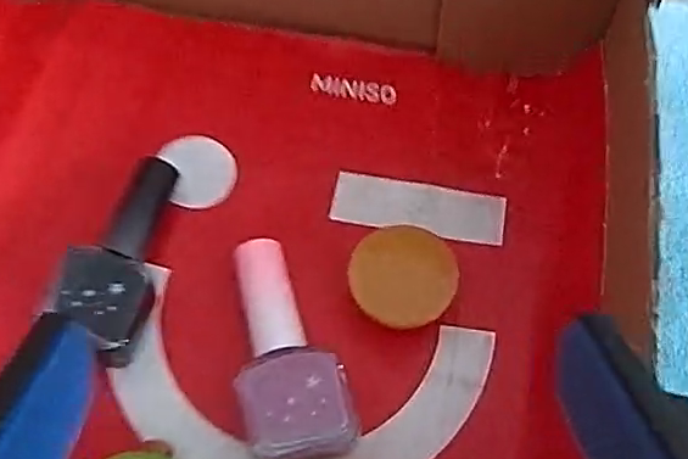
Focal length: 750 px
[request] the orange disc seen at (404, 273), width
[reply] 0.04m.
[request] I want to know how far the orange disc seen at (404, 273) is from the nail polish bottle seen at (296, 406).
[reply] 0.06m.
